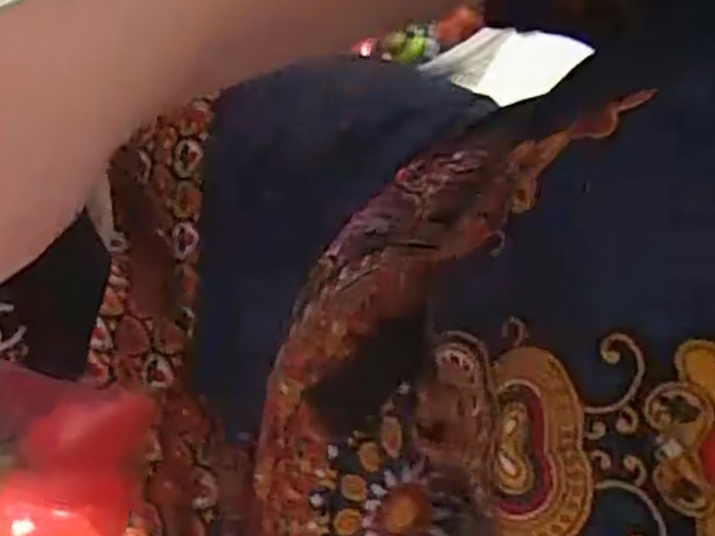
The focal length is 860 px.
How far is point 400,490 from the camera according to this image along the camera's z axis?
1.036 feet

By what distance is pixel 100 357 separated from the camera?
51.0cm

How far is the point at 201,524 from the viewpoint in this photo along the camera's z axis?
505 mm

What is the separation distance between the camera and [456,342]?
0.881 feet

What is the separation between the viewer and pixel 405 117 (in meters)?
0.486

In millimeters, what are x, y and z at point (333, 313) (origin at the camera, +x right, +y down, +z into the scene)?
(-12, 18, 378)

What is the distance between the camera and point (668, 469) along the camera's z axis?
21.7cm

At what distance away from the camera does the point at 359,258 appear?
39.0cm

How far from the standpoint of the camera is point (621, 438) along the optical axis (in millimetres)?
224

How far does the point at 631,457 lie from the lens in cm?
22.4

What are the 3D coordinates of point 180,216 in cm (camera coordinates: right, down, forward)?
(-11.4, -3.4, 54.5)

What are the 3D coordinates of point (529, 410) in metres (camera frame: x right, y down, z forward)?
(0.043, 0.036, 0.233)
